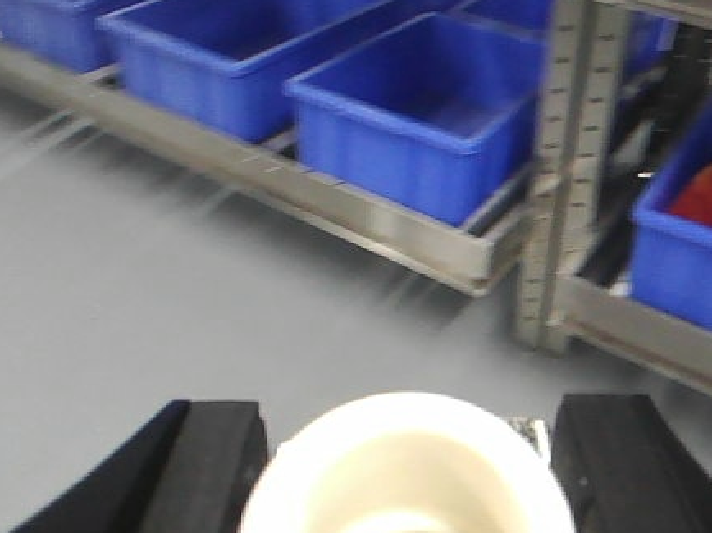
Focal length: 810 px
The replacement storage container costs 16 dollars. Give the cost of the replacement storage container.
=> The replacement storage container costs 16 dollars.
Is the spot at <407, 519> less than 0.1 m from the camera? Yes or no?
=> no
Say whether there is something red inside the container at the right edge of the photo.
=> Yes, there is
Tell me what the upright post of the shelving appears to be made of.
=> Metal
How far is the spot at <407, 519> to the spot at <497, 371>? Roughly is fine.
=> About 1.3 m.
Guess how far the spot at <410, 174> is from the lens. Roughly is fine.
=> 1.3 m, roughly.
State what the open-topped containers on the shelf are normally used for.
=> Storing and sorting items
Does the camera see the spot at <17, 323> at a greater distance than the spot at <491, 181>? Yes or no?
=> yes
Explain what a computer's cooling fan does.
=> A cooling fan moves air through the computer to keep its parts from overheating.
